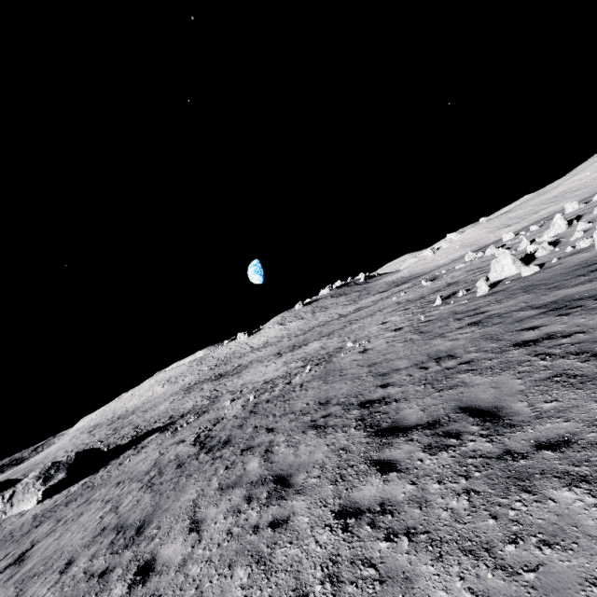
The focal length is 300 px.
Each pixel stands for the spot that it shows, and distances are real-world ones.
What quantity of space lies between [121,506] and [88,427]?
275 feet

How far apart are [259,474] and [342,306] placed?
220 ft

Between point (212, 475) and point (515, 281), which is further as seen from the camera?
point (515, 281)

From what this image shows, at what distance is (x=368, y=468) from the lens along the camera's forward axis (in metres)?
5.14

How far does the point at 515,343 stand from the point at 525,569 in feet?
19.7

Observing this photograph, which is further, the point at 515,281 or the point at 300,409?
the point at 515,281

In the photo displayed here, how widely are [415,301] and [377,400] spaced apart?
800 inches

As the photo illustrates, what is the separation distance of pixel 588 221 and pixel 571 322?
20464 millimetres

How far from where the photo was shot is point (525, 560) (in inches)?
104

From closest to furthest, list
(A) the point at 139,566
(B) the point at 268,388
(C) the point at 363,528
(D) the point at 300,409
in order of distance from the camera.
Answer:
(C) the point at 363,528, (A) the point at 139,566, (D) the point at 300,409, (B) the point at 268,388

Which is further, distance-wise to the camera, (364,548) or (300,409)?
(300,409)

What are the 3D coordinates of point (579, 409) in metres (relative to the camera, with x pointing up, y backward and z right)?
(-1.54, -4.12, 3.88)

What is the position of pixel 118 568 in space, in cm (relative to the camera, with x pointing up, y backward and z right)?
(-534, -590, -357)

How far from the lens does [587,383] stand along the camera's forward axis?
4.59 m

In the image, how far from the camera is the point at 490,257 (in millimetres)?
30594

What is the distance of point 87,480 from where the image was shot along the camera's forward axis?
19172mm

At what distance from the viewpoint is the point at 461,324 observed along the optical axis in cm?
1169

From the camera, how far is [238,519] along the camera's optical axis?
18.2 ft

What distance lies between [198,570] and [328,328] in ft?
123

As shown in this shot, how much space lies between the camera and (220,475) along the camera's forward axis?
8195 mm

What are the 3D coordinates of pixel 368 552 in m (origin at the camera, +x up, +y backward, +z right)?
(-2.97, -3.48, 0.82)

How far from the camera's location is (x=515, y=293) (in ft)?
40.4

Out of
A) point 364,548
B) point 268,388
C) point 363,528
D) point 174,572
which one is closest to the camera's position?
point 364,548
